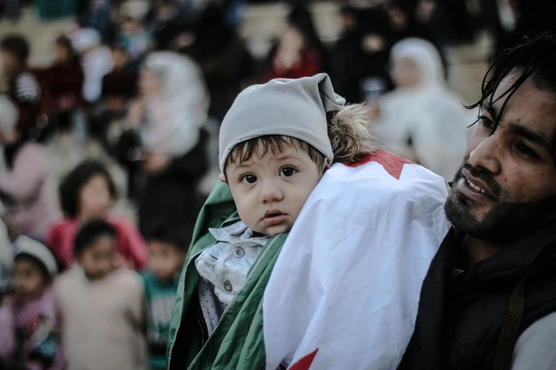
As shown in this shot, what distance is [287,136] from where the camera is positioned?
2057 millimetres

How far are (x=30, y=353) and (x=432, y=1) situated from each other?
6623 mm

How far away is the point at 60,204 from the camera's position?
536 centimetres

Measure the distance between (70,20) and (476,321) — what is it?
1293cm

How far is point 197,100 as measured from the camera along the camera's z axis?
696cm

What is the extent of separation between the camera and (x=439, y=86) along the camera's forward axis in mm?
6902

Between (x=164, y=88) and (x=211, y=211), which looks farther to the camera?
(x=164, y=88)

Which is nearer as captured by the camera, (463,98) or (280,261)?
(280,261)

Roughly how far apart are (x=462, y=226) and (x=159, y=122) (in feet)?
16.8

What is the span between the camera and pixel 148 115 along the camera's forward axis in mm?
6758

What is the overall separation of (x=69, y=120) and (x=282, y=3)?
4.46 metres

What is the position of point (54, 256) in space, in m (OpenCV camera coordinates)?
(-1.52, 0.49, 4.62)

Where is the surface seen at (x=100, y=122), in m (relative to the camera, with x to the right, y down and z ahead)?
(-2.37, -0.84, 9.07)

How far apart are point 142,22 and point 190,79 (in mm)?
4968

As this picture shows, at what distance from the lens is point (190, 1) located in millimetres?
10555

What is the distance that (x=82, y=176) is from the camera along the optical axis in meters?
5.16

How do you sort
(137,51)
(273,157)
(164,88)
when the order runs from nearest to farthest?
1. (273,157)
2. (164,88)
3. (137,51)

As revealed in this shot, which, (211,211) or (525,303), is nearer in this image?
(525,303)

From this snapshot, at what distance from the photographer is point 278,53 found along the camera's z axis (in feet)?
25.4

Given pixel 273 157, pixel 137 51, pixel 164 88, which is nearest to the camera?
pixel 273 157

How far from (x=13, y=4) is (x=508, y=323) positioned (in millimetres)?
14192

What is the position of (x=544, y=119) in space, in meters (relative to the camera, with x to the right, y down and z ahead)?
(0.69, -0.17, 1.75)

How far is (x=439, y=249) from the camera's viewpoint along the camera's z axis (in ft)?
6.02
